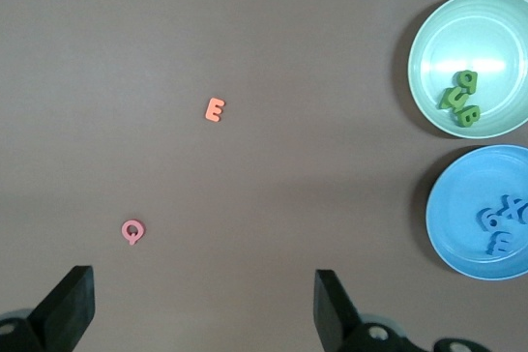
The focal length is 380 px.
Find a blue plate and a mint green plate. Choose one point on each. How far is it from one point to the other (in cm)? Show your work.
Blue plate: pixel (482, 198), depth ~ 54.1 cm
Mint green plate: pixel (480, 32), depth ~ 51.5 cm
Offset in the image plane ~ 23.5 cm
Depth offset = 54.1 - 51.5 = 2.6 cm
Straight-line distance = sqrt(offset in the image plane**2 + depth offset**2) = sqrt(23.5**2 + 2.6**2) = 23.6 cm
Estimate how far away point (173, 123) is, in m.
0.552
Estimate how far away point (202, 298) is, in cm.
58.3
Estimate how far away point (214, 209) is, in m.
0.564
